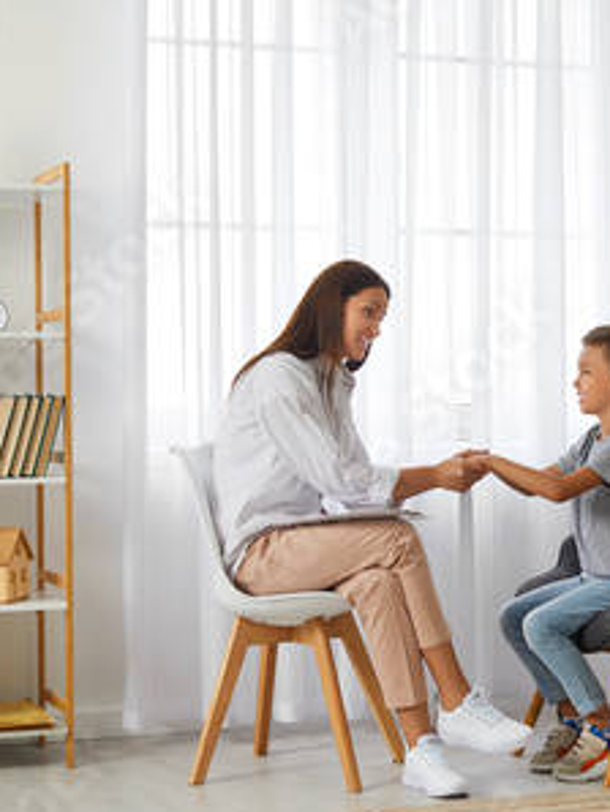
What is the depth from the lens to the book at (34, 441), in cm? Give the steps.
Edges: (43, 395), (22, 477)
Physical span across the line of sight ~ 19.5 cm
Span in the image = sqrt((43 - 22)**2 + (477 - 395)**2) = 85 px
Focal length ~ 1630 px
Depth = focal length * physical span / span in the image = 1630 * 19.5 / 85 = 373.9 cm
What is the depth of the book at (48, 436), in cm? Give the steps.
Edges: (60, 396), (40, 476)
Physical span across the line of sight ~ 19.3 cm
Span in the image = sqrt((60 - 40)**2 + (476 - 396)**2) = 82 px
Depth = focal length * physical span / span in the image = 1630 * 19.3 / 82 = 383.6 cm
